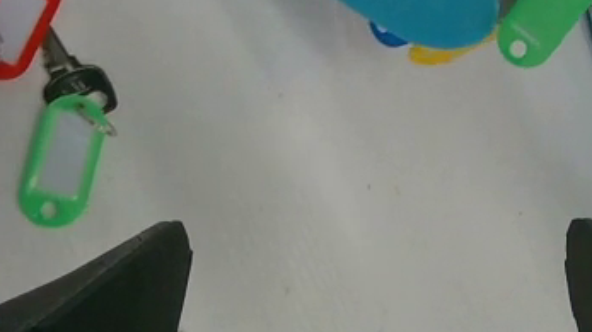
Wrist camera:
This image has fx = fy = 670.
Should the camera pan right to bring the green tagged key at column 72, row 131 to the centre of the shot? No
To drag a selection box from the center of the red tag at column 19, row 5 to the center of the green tagged key at column 72, row 131 in top-origin pixel coordinates, would the y displacement be negative or positive? Positive
From the camera's view, which side of the gripper, left or right, is the same side the green tagged key at column 72, row 131 is on? Left
